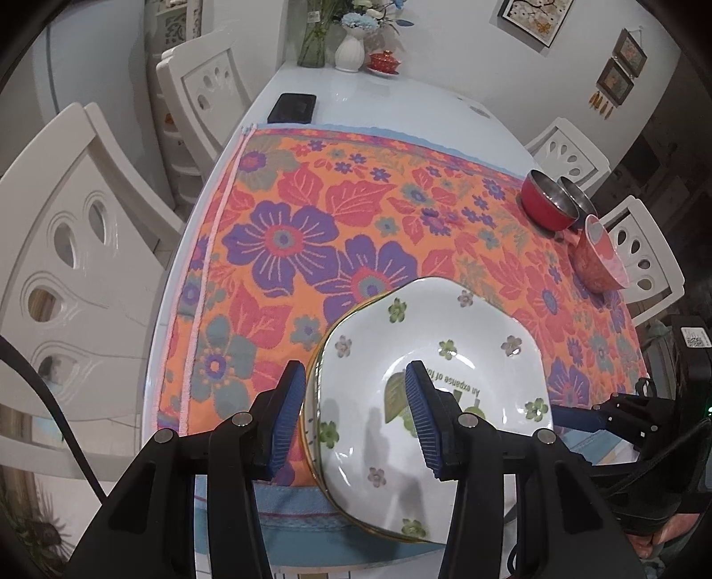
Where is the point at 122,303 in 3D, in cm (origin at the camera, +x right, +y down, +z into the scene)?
(-26.6, 0.7, 23.2)

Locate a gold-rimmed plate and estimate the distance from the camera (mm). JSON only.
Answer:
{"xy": [308, 446], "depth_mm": 132}

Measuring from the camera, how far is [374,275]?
0.843 ft

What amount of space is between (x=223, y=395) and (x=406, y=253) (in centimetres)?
21.7

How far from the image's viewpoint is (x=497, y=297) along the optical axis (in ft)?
0.92

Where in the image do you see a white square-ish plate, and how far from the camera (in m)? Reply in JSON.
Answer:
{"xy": [445, 330], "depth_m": 0.210}

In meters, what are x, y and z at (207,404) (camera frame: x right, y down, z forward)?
(-0.105, 0.077, 0.166)

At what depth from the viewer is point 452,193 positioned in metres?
0.36

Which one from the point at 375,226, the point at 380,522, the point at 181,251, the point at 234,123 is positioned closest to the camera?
the point at 380,522

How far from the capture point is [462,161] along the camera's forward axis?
0.43 m

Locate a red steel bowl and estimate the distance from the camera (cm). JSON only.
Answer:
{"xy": [545, 203], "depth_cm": 33.6}

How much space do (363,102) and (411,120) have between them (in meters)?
0.12

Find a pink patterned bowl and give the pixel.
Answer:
[596, 258]

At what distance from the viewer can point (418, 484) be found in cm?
14.7

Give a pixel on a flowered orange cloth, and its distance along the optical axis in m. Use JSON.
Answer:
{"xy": [312, 223], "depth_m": 0.273}

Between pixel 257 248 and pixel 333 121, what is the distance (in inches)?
13.26

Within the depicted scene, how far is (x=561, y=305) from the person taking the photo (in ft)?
1.00

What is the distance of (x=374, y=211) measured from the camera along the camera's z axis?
301mm

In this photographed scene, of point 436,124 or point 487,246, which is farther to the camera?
point 436,124

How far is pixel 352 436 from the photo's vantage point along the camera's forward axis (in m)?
0.15

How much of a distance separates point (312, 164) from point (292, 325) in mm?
229

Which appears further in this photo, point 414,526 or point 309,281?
point 309,281

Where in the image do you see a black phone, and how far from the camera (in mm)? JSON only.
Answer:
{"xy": [293, 108], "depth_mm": 417}
